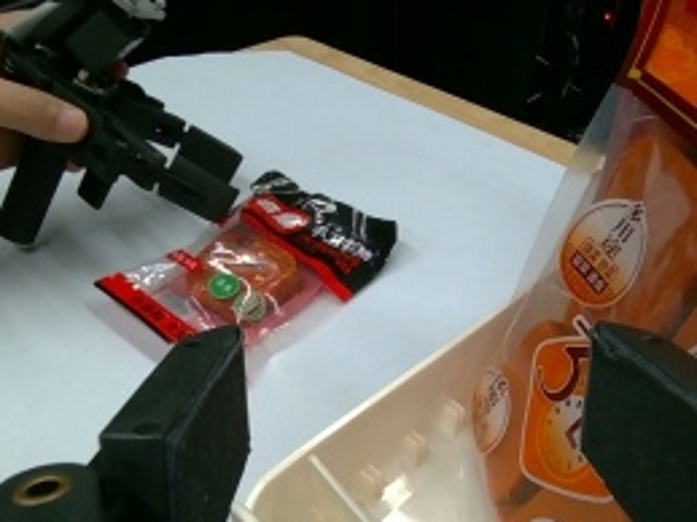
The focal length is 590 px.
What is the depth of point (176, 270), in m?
0.332
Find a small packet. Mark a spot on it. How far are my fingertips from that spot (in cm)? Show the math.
Where the fingertips would meet: pixel (414, 357), depth ≈ 11.2 cm
Small packet: pixel (300, 248), depth ≈ 34.8 cm
Forward = object depth - fingertip depth = 34.8 - 11.2 = 23.6 cm
Right of the fingertips ≈ -4.9 cm
Down from the fingertips ≈ -5.0 cm
Distance = √(forward² + right² + down²) = √(23.6² + (-4.9)² + (-5.0)²) = 24.6 cm
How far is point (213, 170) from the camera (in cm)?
39.1
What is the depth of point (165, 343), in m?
0.313
